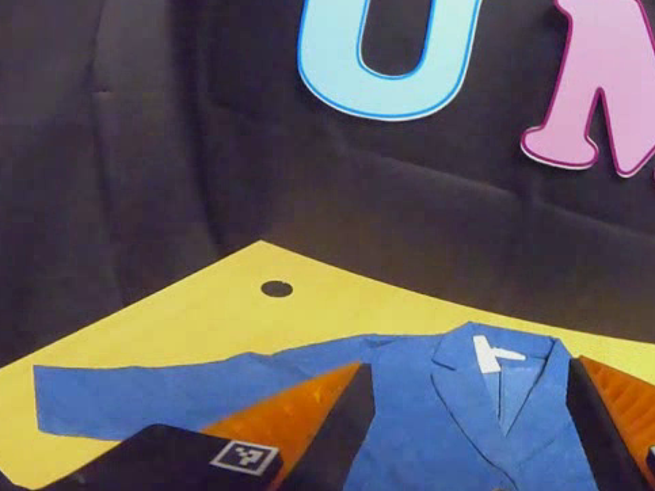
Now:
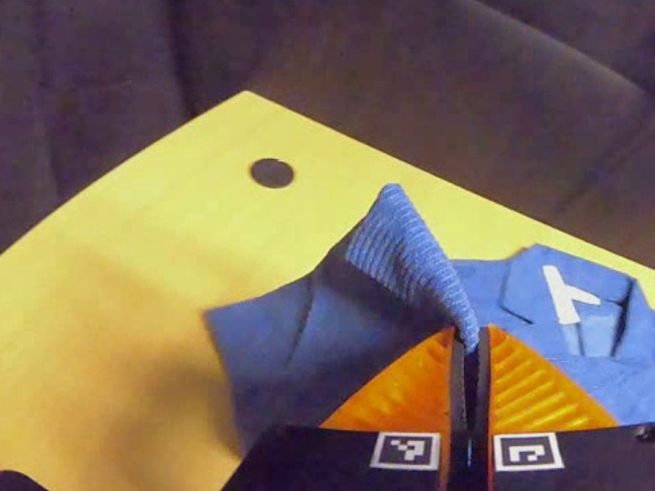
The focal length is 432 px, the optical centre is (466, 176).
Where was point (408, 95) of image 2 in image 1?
[363, 228]
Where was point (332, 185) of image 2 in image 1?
[321, 295]
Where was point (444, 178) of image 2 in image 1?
[401, 286]
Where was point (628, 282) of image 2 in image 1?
[552, 342]
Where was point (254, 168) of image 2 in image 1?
[263, 287]
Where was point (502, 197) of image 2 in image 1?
[447, 295]
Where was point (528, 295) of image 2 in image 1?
[455, 353]
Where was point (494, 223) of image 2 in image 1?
[441, 313]
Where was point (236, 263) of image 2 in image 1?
[247, 336]
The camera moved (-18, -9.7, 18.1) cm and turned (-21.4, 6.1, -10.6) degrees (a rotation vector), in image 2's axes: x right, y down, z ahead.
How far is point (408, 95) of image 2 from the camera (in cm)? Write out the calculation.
Same point in image 1: (363, 228)
Lens distortion: too large to triangulate
Depth ≈ 52.4 cm
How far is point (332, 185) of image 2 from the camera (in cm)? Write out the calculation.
Same point in image 1: (321, 295)
Lens distortion: too large to triangulate
Depth ≈ 49.9 cm
